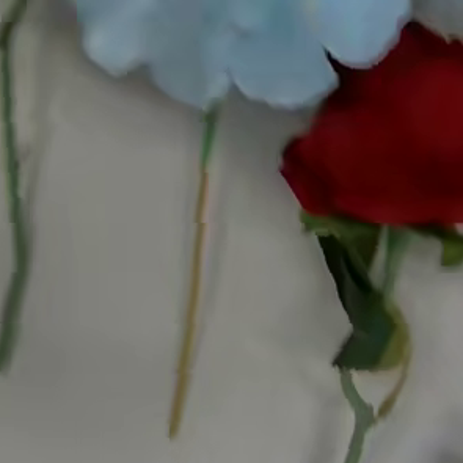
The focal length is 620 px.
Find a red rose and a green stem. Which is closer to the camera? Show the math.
Red rose: pixel (430, 131), depth ~ 17.3 cm
Green stem: pixel (18, 220), depth ~ 29.8 cm
Compare the depths: 17.3 < 29.8
Answer: red rose
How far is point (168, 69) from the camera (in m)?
0.169
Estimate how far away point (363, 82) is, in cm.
18.3
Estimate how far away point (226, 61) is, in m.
0.163
